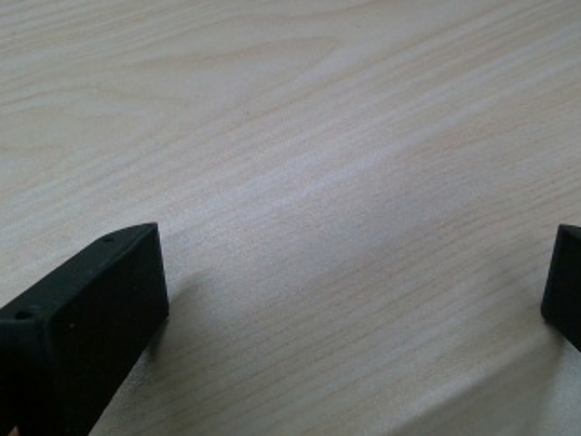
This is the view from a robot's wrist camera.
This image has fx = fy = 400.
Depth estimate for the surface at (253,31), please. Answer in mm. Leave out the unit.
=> 196
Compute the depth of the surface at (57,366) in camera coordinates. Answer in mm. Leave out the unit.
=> 65
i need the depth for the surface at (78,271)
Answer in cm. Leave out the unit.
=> 7.6
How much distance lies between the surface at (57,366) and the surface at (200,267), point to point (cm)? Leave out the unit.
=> 7.9
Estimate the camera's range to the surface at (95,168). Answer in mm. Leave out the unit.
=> 165
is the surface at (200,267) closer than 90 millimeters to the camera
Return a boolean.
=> False
